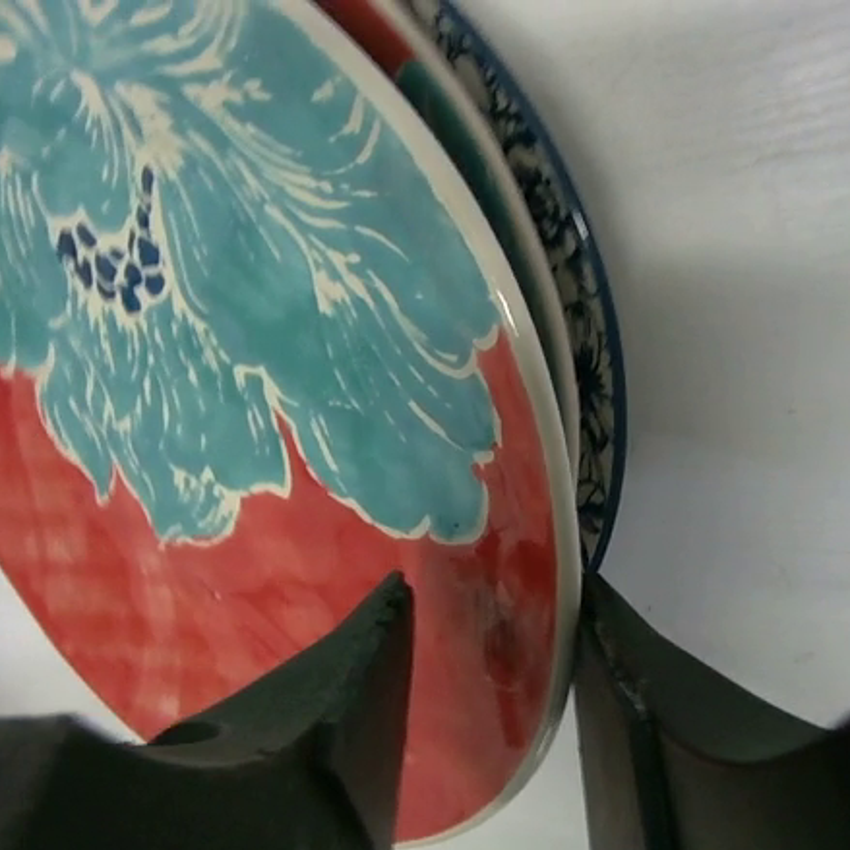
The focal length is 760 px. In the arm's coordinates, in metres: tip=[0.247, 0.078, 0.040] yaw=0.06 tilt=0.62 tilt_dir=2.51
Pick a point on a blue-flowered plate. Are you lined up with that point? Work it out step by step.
Blue-flowered plate: pixel (455, 43)
Going straight down, the gripper lands at: (487, 589)
Offset right in the image ≈ -0.026 m
Offset up in the image ≈ 0.096 m
Image right, in the arm's axes = (cos(yaw), sin(yaw)) = (cos(0.06), sin(0.06)) = (0.998, 0.060)
Image up, in the arm's axes = (-sin(yaw), cos(yaw)) = (-0.060, 0.998)
Move = offset right × image right + offset up × image up = -0.026 × (0.998, 0.060) + 0.096 × (-0.060, 0.998) = (-0.032, 0.094) m
Target = tip + move = (0.247, 0.078) + (-0.032, 0.094) = (0.215, 0.172) m
Length of the move = √((-0.032)² + 0.094²) = 0.099 m
Lined up (within 0.02 m)? 0.099 ≥ 0.02, so no
